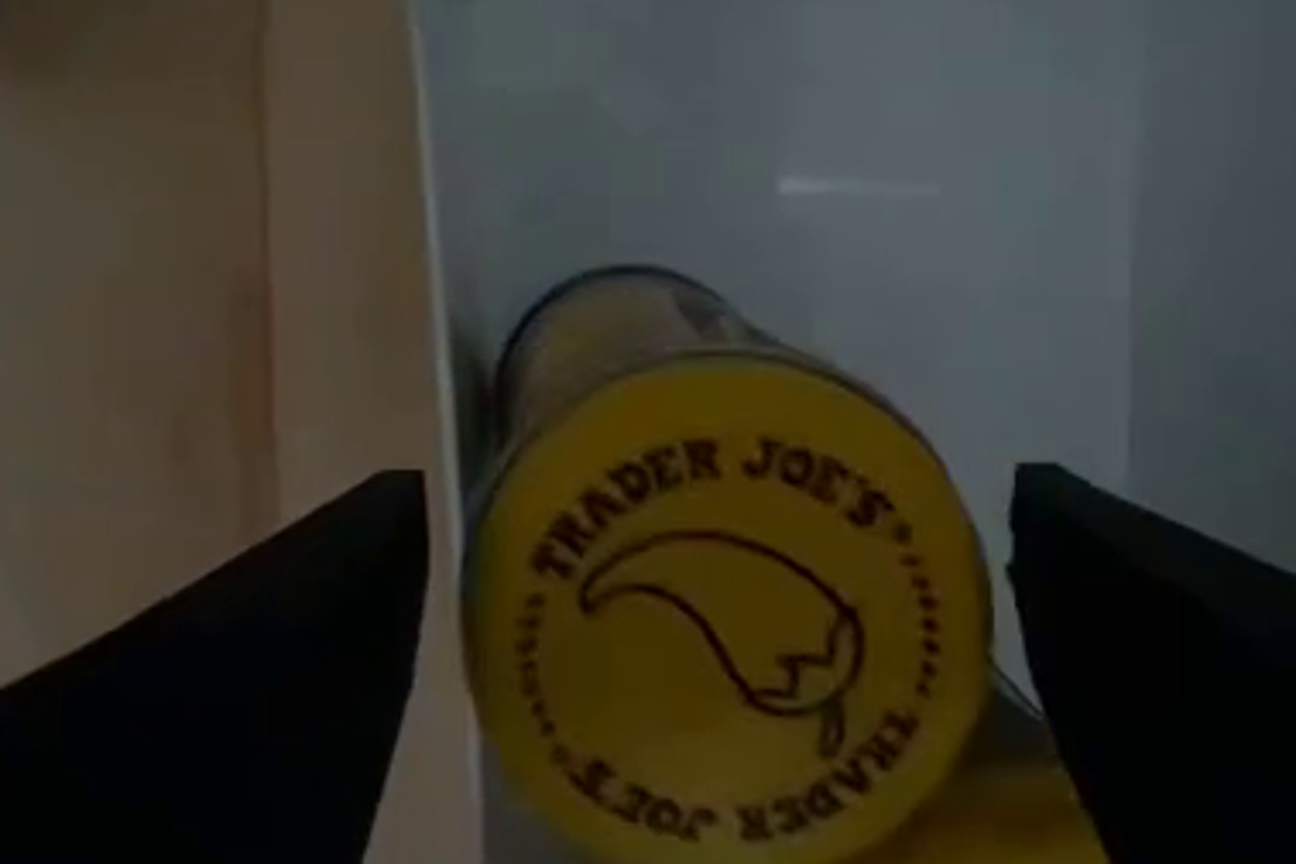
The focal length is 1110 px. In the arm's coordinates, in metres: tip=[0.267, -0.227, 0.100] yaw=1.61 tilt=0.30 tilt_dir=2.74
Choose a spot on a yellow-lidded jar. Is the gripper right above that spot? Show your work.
Yellow-lidded jar: at (721, 618)
Where the gripper would land: (721, 521)
Error right in the image: about -0.003 m
Error up in the image: about -0.005 m
Image right, in the arm's axes = (cos(yaw), sin(yaw)) = (cos(1.61), sin(1.61)) = (-0.039, 0.999)
Image up, in the arm's axes = (-sin(yaw), cos(yaw)) = (-0.999, -0.039)
Move = error right * image right + error up * image up = -0.003 * (-0.039, 0.999) + (-0.005) * (-0.999, -0.039) = (0.005, -0.003) m
Target = tip + move = (0.267, -0.227) + (0.005, -0.003) = (0.272, -0.230) m
Distance to move = sqrt(0.005^2 + (-0.003)^2) = 0.006 m
Lined up (within 0.02 m)? 0.006 < 0.02, so yes
